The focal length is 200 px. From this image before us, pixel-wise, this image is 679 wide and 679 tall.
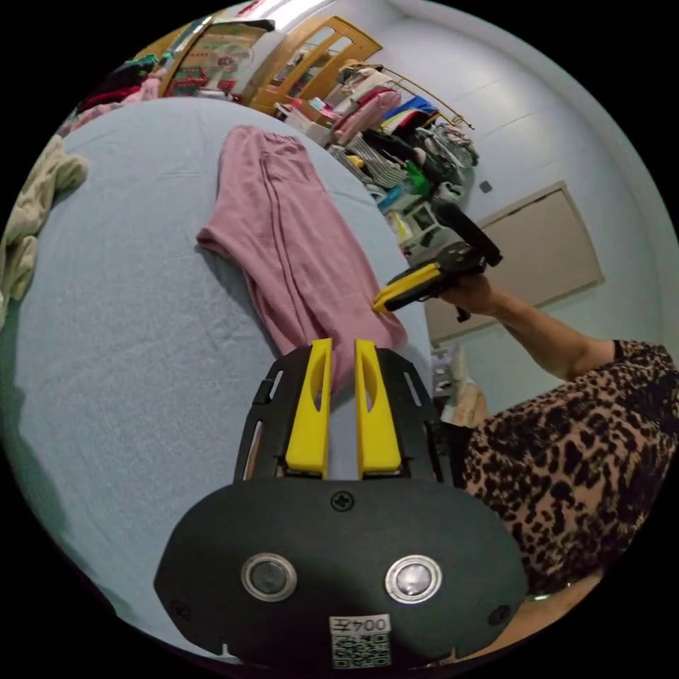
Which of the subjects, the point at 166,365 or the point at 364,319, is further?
the point at 364,319

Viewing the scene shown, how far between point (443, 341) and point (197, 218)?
2.767 m

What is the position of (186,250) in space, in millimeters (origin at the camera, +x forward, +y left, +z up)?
(200, 206, 126)

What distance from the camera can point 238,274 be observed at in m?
0.245

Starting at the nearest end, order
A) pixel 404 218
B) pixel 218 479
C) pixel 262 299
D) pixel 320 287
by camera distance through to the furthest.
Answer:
pixel 218 479, pixel 262 299, pixel 320 287, pixel 404 218

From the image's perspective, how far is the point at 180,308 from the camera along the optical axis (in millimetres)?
186

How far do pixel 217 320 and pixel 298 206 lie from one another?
0.264 meters

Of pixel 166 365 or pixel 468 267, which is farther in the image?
pixel 468 267

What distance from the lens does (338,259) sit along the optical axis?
0.360m

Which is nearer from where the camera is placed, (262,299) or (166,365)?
(166,365)

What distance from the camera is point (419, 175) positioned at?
1298 millimetres

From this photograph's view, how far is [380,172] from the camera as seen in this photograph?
3.910ft

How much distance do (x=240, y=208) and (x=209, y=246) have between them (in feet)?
0.300

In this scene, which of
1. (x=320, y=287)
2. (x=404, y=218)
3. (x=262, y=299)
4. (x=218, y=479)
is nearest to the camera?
(x=218, y=479)

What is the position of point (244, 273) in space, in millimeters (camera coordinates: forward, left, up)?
(231, 125, 93)

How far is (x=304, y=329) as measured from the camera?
0.261 meters

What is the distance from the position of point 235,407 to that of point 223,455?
2.22 inches

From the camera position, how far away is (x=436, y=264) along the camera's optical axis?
309 millimetres

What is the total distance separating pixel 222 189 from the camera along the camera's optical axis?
236 mm

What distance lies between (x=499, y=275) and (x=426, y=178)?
130.4 centimetres

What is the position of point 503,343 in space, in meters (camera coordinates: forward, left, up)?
(1.931, -1.945, 0.025)

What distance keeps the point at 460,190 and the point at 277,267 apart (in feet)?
7.338

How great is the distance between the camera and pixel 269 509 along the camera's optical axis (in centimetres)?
4.3
